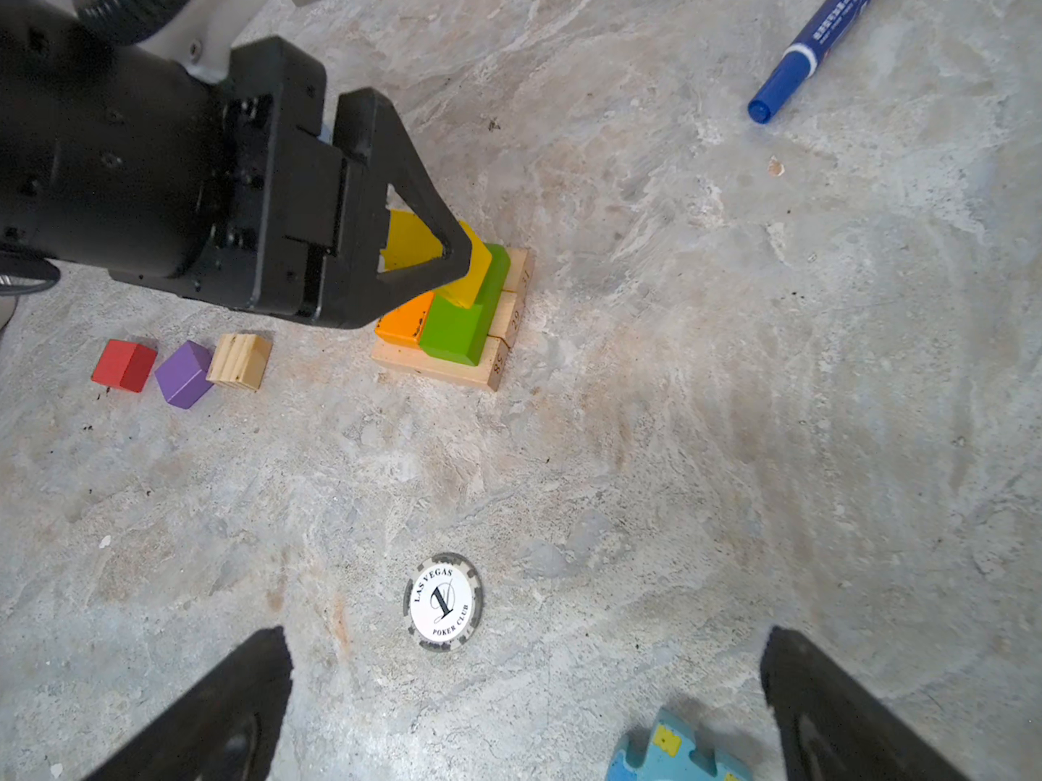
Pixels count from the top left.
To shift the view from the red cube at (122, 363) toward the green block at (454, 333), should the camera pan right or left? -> right
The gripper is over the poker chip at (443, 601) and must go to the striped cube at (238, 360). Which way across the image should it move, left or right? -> left
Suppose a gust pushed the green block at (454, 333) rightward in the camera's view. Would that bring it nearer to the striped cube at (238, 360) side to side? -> no
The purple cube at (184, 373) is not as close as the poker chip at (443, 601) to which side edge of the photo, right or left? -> right
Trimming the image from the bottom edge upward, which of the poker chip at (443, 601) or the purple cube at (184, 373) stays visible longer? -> the purple cube
